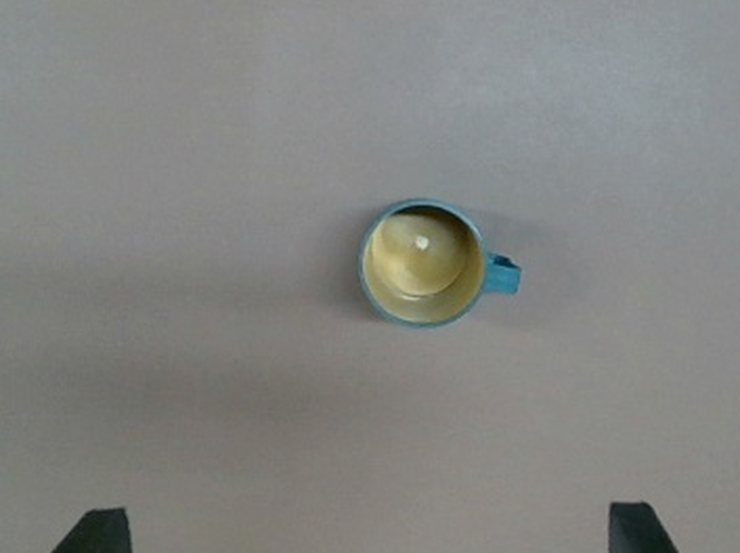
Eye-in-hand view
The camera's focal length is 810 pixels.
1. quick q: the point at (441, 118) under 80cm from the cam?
yes
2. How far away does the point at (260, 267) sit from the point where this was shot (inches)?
The point at (260, 267) sits about 24.3in away.
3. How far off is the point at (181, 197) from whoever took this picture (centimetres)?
That's 61.2cm.
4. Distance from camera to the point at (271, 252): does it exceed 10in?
yes
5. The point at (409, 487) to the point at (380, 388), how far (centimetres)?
It comes to 8.1cm.
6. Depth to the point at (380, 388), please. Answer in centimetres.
About 62.4cm from the camera.
